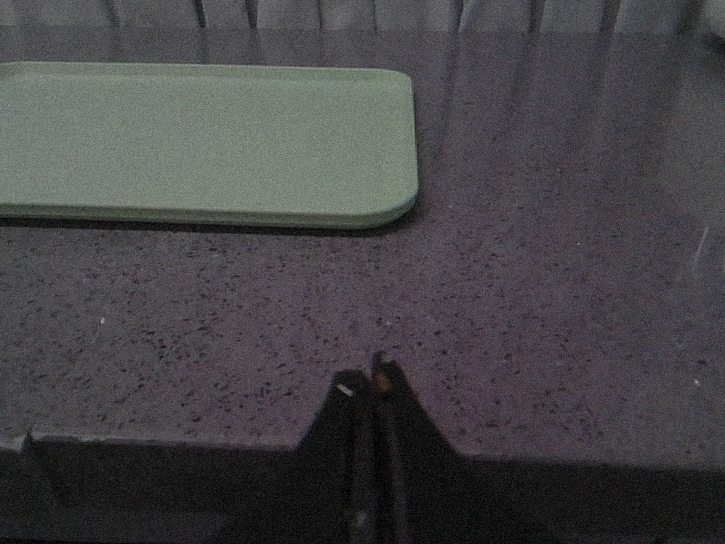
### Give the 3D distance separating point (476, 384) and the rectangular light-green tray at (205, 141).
Approximately 0.264 m.

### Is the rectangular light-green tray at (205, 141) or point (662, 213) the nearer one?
Point (662, 213).

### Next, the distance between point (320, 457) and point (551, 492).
Approximately 0.127 m.

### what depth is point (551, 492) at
Approximately 0.178 m.

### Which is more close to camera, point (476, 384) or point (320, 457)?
Point (320, 457).

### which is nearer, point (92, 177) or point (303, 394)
Point (303, 394).

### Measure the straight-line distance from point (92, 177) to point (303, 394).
Approximately 0.218 m.

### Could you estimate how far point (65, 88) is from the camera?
Approximately 0.479 m.

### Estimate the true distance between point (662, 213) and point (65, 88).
Approximately 0.465 m.

